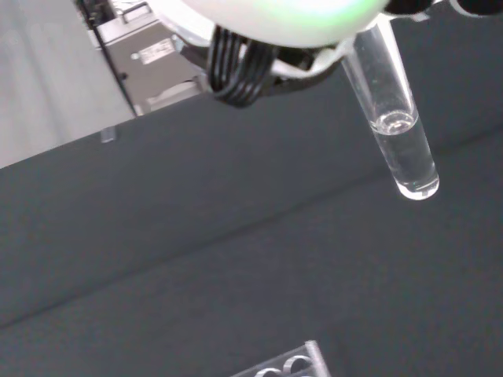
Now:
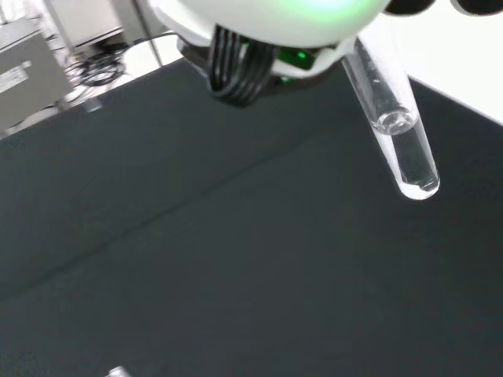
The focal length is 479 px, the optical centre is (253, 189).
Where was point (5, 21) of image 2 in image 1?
out of view
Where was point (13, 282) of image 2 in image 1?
[190, 239]
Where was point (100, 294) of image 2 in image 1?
[275, 263]
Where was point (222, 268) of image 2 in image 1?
[408, 255]
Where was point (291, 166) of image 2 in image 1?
[485, 155]
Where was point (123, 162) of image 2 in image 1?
[293, 135]
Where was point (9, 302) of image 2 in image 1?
[186, 258]
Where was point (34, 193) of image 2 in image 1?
[206, 157]
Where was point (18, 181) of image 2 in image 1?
[190, 144]
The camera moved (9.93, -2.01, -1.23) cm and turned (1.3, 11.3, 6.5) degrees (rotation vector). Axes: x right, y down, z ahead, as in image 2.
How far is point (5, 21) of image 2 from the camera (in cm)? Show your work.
In image 1: out of view, so can't triangulate
Estimated depth ≈ 219.9 cm
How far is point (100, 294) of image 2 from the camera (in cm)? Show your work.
In image 1: (275, 263)
Lens distortion: small
With the camera's turn undone = (275, 263) rotated by (-1.3, -11.3, -6.5) degrees = (189, 277)
Parallax in x = 189 - 100 = 89 px
Pixels from centre = 189 - 253 = -64 px
Depth = (focal length × move right - pixels from centre × move ahead) / parallax = (479 × 9.93 - (-64) × (-1.23)) / 89 = (4756.47 - 78.72) / 89 = 4677.75 / 89 = 52.6 cm
